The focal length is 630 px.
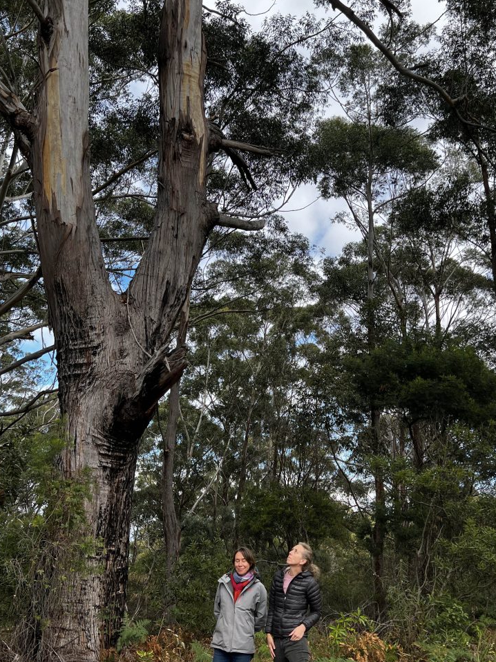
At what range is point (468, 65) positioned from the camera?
11.0 metres

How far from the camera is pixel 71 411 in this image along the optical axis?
4.33 m

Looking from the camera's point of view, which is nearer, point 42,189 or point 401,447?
point 42,189

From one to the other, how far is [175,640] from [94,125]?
29.2 ft

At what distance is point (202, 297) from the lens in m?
15.7

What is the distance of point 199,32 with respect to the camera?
212 inches

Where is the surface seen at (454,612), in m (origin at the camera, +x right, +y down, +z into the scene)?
(1.94, 2.63, 5.78)

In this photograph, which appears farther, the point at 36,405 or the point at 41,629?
the point at 36,405

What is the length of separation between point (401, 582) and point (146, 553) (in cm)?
1908

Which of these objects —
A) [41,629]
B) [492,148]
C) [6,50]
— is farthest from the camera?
[492,148]

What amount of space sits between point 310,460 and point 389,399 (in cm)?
840

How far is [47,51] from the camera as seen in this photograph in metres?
4.98

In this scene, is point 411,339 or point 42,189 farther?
point 411,339

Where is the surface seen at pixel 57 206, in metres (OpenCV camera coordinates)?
(-1.37, -0.89, 4.56)

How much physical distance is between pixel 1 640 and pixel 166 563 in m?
7.08

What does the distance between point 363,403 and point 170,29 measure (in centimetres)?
1044

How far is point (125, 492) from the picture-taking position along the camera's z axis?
436 centimetres

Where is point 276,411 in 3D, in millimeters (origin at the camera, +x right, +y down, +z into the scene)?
(1001, 2782, 21701)

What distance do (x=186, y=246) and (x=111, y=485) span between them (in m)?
1.84

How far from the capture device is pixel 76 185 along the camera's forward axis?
4.68 meters

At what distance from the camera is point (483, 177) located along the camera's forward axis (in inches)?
574

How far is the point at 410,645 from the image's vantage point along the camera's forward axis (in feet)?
17.8

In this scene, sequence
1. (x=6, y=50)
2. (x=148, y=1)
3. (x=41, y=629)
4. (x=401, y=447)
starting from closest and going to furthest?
(x=41, y=629)
(x=6, y=50)
(x=148, y=1)
(x=401, y=447)
